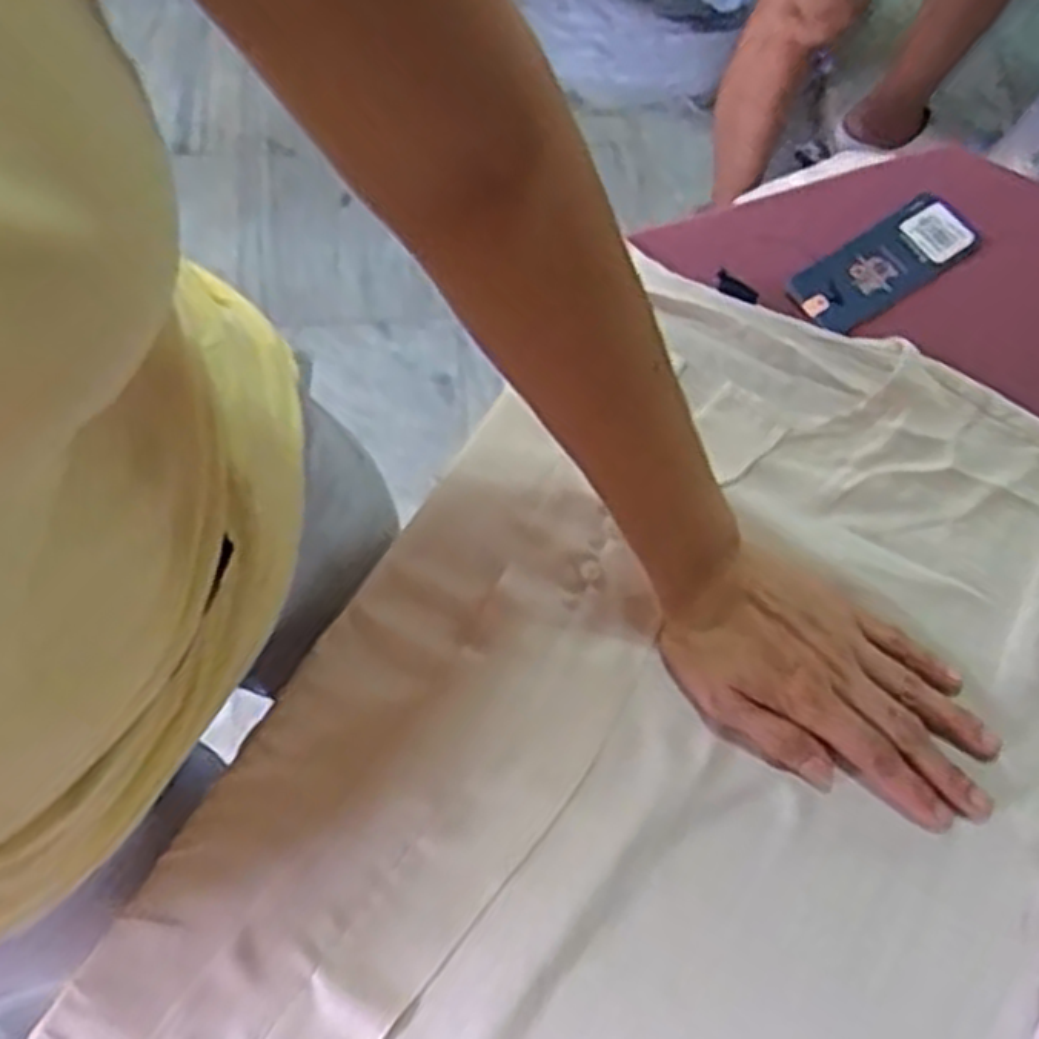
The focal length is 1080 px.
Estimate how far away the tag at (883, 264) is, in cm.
64.0
